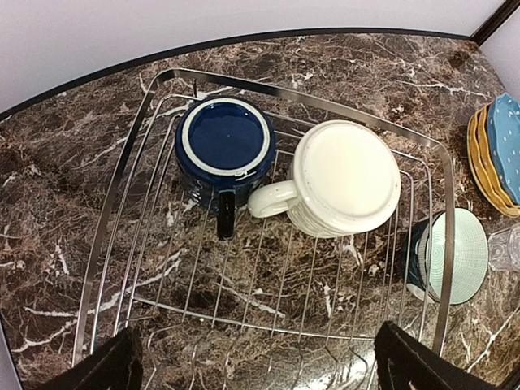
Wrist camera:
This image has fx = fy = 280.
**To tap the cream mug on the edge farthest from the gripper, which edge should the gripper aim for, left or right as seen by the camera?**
right

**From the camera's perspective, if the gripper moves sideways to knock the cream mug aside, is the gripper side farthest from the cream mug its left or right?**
left

